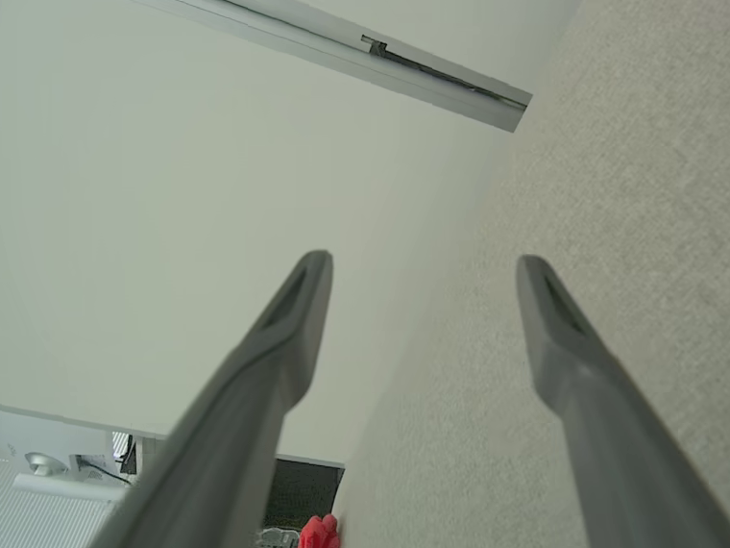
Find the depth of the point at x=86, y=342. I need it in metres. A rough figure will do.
I'd say 1.04 metres.

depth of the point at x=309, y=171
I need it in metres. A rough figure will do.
0.75 metres.

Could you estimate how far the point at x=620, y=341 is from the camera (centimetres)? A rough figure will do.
Its depth is about 18 centimetres.

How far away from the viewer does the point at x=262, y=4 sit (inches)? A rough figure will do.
Maybe 24 inches.

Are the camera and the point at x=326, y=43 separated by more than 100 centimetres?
no

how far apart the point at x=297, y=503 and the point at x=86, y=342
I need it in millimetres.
Estimated: 1721 millimetres.

